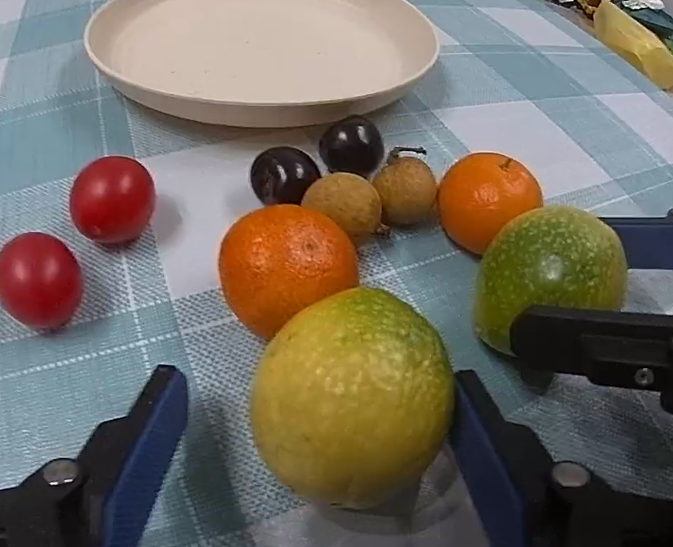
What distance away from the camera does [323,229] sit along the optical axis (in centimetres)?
13.4

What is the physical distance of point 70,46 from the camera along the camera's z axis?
0.829 feet

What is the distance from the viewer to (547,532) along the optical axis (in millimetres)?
67

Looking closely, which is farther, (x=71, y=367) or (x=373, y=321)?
(x=71, y=367)

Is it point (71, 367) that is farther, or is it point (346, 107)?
point (346, 107)

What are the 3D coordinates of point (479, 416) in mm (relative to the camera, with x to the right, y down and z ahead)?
(29, 29, 94)

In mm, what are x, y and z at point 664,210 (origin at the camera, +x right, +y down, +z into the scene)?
(183, -32, 226)

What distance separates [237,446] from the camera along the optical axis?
0.127m

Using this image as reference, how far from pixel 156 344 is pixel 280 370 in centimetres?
6.1

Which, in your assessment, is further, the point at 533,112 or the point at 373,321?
the point at 533,112

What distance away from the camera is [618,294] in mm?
127

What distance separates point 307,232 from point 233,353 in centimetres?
4.4

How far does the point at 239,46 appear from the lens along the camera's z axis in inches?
10.12

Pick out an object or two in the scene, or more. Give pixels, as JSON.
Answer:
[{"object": "cream plate", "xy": [137, 68]}]

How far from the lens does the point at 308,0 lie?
0.300m

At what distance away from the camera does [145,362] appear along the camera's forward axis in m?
0.137

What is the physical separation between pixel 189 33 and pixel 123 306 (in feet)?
0.628
